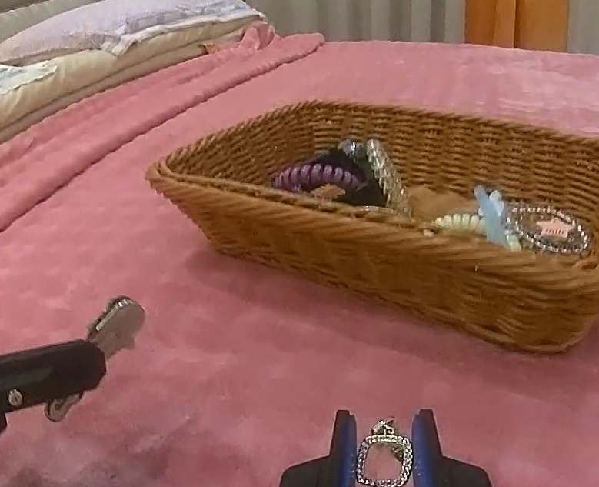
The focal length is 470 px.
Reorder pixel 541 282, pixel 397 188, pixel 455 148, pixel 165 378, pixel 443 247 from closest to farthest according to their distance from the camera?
pixel 541 282
pixel 443 247
pixel 165 378
pixel 397 188
pixel 455 148

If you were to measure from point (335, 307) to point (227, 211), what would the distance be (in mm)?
75

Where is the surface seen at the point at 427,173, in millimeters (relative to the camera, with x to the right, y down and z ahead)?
(95, -55, 349)

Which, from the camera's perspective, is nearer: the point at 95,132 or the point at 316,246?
the point at 316,246

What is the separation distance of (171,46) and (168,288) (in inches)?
35.82

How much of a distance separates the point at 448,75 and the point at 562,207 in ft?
1.868

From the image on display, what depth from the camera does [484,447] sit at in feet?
0.514

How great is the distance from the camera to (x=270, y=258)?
0.284m

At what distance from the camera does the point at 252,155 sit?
360mm

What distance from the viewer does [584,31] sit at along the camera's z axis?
155.1cm

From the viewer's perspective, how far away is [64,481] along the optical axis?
16.8 centimetres

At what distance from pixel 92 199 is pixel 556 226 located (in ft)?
1.349

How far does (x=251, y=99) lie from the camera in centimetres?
72.3

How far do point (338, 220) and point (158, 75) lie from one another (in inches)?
34.25

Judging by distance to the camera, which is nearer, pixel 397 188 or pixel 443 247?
pixel 443 247

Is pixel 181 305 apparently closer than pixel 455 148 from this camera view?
Yes

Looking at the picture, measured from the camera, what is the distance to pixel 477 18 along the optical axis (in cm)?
169.7

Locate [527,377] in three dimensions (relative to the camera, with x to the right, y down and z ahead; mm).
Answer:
(98, 57, 183)

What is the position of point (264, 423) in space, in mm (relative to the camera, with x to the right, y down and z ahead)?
(-16, 73, 185)

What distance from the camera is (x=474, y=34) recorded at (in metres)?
1.732

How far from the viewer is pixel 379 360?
0.207 metres

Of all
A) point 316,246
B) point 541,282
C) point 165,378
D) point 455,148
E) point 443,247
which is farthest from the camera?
point 455,148

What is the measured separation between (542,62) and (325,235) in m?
1.005
